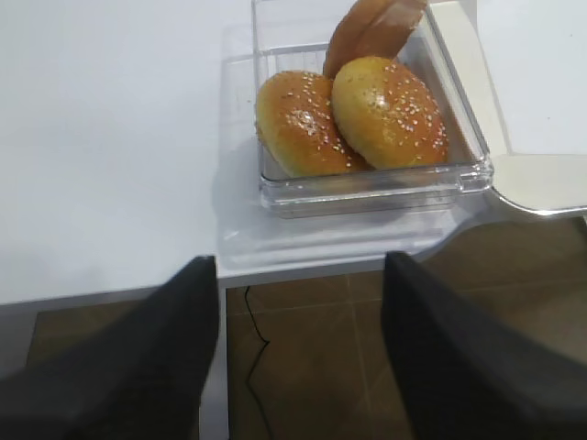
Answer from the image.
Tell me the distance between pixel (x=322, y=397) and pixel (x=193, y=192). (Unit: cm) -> 79.1cm
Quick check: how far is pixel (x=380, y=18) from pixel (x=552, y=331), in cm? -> 100.2cm
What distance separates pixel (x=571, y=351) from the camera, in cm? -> 101.4cm
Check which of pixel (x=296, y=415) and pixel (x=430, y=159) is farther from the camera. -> pixel (x=296, y=415)
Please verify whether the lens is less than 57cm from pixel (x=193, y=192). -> yes
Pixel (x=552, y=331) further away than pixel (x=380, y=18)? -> yes
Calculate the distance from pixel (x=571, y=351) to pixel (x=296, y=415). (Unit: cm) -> 63.0cm
